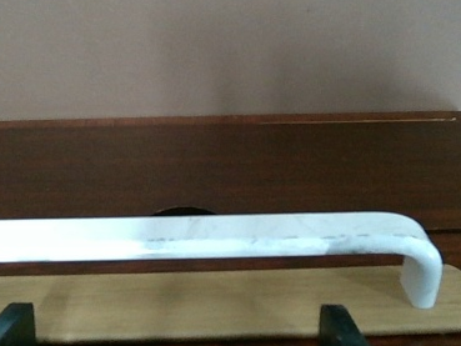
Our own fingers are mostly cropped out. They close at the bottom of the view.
* **tool-frame up/down offset to the handle (meters; use signs: + is up):** 0.037
* **the pale wooden backing plate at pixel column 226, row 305 sideways correction (meters; count right as positive):** 0.017
* **the handle lateral side vs the fingertips:** right
* **gripper-frame vertical shift to the pale wooden backing plate (meters; use signs: + is up):** 0.009
